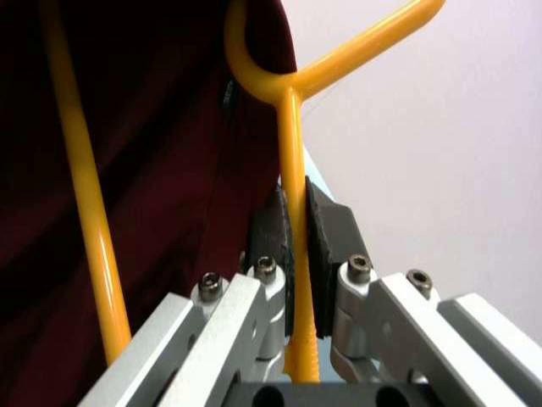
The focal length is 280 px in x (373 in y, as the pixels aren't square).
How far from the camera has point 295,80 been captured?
0.129 metres

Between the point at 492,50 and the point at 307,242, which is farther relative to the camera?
the point at 492,50

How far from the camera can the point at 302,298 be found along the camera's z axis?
0.118m

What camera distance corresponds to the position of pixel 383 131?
56.6cm

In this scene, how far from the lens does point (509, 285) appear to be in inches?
18.94

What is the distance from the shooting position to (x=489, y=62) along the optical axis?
0.521 m

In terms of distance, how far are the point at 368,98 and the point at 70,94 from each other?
558mm

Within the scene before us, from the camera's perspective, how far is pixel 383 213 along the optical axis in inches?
21.73

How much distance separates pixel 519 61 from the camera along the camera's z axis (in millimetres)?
508

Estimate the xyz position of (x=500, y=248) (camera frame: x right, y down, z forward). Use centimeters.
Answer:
(41.6, 5.9, 49.0)

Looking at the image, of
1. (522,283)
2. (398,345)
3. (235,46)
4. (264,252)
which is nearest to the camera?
(398,345)

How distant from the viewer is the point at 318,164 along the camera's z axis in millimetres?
599

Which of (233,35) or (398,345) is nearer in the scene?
(398,345)

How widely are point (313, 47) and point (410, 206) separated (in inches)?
13.07

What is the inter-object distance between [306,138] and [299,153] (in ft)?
1.643

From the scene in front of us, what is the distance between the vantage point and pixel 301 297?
11.8 cm

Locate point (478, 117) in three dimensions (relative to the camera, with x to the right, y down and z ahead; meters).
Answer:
(0.400, -0.125, 0.518)

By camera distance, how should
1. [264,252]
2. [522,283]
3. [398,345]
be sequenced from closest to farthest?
[398,345] < [264,252] < [522,283]

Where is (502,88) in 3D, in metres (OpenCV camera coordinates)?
(0.439, -0.164, 0.512)

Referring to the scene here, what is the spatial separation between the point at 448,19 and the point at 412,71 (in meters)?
0.102

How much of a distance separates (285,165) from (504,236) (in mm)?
556

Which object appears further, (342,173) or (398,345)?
(342,173)

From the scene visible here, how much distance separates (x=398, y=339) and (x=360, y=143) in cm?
54.8
